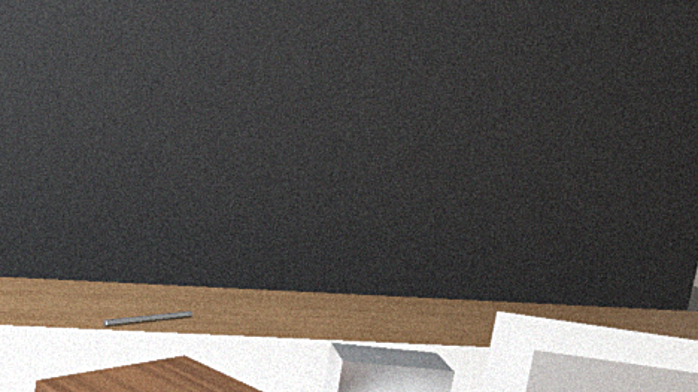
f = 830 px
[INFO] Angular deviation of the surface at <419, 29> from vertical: 0 degrees
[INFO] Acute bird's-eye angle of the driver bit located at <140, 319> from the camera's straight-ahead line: 39 degrees
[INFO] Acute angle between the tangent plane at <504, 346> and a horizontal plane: 90 degrees
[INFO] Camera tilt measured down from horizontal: 6 degrees
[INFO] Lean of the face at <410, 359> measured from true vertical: 89 degrees
